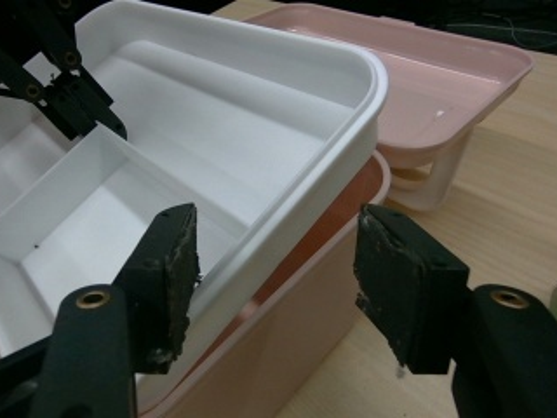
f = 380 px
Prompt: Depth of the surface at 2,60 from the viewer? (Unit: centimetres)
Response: 13.6 cm, roughly.

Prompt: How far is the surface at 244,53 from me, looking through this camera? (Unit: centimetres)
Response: It's 18.6 cm away.

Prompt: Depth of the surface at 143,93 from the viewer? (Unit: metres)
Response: The camera is 0.216 m from the surface at 143,93.

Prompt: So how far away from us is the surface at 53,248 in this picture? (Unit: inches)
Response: I'd say 6.2 in.

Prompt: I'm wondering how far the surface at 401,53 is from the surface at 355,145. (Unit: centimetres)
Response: roughly 24.1 cm

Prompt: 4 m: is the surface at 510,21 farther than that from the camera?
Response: no

